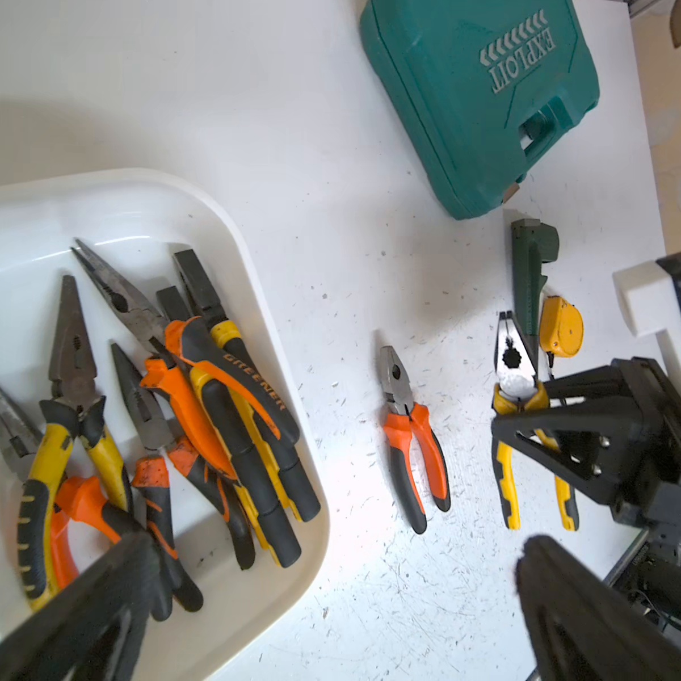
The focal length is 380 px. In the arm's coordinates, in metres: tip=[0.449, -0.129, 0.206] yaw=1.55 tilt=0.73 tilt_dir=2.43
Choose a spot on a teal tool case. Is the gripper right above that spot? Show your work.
Teal tool case: pixel (486, 72)
Going straight down, the gripper lands at: (210, 444)
Gap right in the image ≈ 0.219 m
Gap up in the image ≈ 0.281 m
Image right, in the arm's axes = (cos(yaw), sin(yaw)) = (cos(1.55), sin(1.55)) = (0.021, 1.000)
Image up, in the arm's axes = (-sin(yaw), cos(yaw)) = (-1.000, 0.021)
Move = gap right · image right + gap up · image up = 0.219 · (0.021, 1.000) + 0.281 · (-1.000, 0.021) = (-0.276, 0.225) m
New position = tip + move = (0.449, -0.129) + (-0.276, 0.225) = (0.173, 0.096) m
Distance to move = √((-0.276)² + 0.225²) = 0.356 m
Lined up (within 0.02 m)? 0.356 ≥ 0.02, so no
